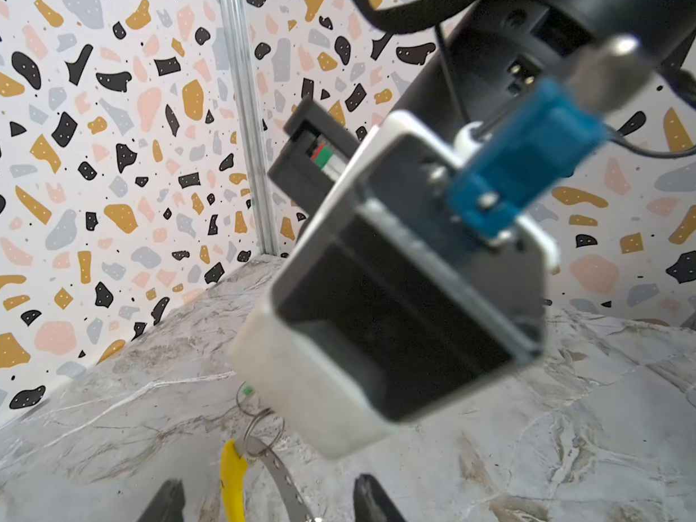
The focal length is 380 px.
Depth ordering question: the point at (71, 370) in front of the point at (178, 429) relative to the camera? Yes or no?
No
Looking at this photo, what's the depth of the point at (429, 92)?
139 millimeters
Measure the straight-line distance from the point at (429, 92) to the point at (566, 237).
599 millimeters
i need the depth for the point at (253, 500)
347 millimeters
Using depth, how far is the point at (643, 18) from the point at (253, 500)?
395 millimeters
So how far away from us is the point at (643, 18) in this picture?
129 millimeters
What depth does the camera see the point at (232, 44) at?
745 millimeters
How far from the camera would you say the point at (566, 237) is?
661 millimeters
